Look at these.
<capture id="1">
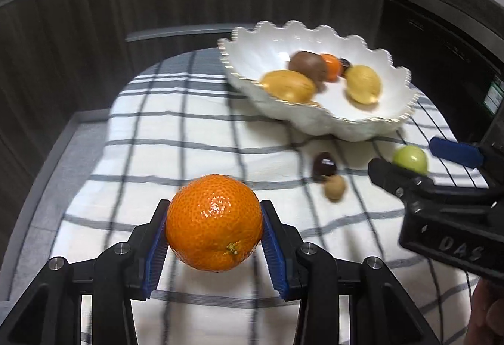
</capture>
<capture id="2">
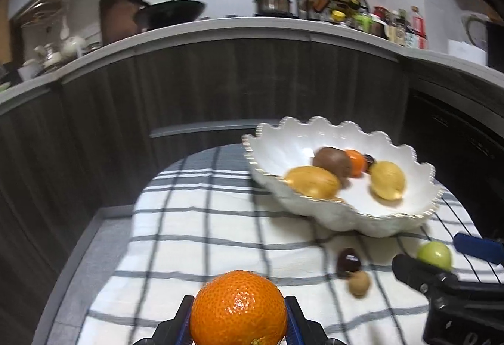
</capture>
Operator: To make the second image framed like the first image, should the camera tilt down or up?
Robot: Down
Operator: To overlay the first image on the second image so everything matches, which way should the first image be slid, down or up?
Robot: Down
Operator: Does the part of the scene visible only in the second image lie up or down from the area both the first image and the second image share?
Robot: Up
